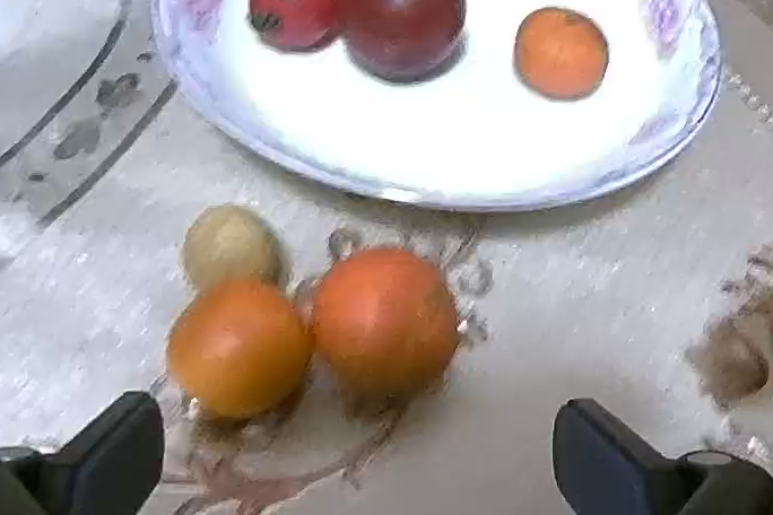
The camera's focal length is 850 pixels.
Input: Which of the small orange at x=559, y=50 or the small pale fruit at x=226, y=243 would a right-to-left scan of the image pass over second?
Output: the small pale fruit
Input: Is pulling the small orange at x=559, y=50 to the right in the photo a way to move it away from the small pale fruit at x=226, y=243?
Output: yes
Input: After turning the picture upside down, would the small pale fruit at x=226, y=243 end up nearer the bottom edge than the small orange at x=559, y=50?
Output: no
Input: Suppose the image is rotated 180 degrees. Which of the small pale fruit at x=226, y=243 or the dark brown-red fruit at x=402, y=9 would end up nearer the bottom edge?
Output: the dark brown-red fruit
